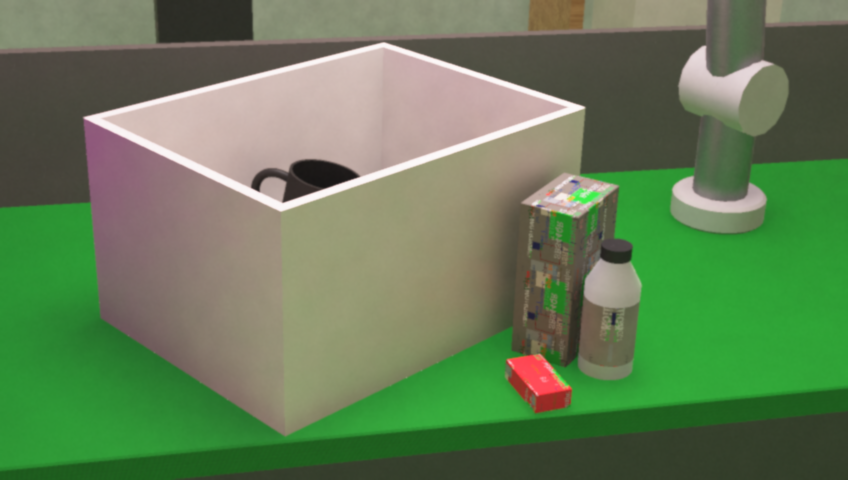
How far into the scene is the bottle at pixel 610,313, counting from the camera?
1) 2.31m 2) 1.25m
2
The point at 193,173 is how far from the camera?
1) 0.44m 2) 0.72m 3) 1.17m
3
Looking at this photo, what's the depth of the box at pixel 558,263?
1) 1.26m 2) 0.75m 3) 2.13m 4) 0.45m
1
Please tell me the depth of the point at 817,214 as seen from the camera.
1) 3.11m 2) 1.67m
2
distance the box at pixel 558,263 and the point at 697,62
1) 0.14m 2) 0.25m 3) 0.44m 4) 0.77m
3
